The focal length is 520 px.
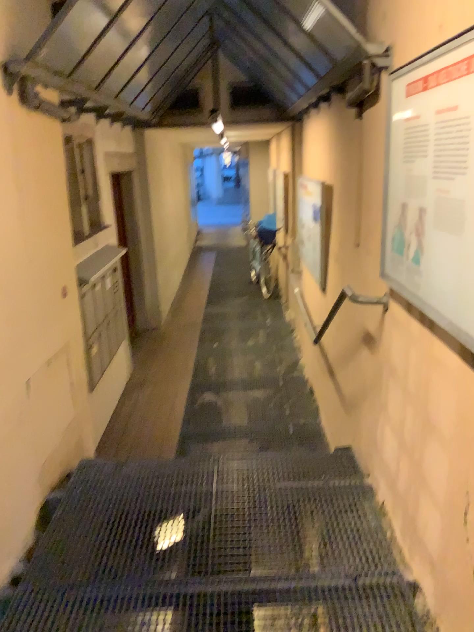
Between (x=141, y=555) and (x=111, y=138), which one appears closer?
(x=141, y=555)

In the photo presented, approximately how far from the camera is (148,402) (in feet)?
16.1

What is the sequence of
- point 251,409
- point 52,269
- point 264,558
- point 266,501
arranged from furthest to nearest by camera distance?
point 251,409
point 52,269
point 266,501
point 264,558

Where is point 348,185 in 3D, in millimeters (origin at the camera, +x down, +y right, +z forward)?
(-841, 761, 3549)

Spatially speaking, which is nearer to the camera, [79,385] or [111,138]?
[79,385]

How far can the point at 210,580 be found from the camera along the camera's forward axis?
2.17m

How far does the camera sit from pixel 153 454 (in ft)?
13.4

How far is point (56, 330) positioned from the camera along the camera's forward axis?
2938mm

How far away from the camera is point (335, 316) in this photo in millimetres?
3791

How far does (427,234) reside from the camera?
1.92 metres

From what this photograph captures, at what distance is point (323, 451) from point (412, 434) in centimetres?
109

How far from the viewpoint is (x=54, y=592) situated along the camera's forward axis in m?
2.14

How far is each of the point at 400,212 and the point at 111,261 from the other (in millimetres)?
3068

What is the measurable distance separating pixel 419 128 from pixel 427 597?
1.79 meters

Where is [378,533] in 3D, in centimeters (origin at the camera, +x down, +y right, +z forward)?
(103, 65, 239)

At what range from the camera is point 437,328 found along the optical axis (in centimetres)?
194

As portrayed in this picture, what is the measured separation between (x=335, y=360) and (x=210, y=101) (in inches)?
102

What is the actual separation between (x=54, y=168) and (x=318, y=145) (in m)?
2.29

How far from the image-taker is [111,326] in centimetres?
450

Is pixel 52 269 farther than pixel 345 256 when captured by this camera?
No

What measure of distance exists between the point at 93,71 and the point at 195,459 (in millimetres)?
2380

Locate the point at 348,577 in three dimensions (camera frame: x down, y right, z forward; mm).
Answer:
(1109, 463, 2158)

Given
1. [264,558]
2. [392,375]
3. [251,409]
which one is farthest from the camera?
[251,409]
